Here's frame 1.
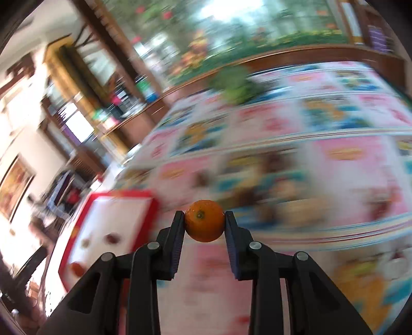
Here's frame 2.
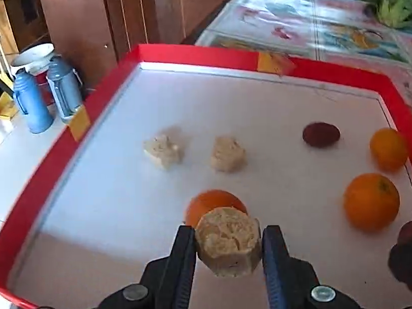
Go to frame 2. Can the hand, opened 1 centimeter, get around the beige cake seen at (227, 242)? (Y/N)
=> N
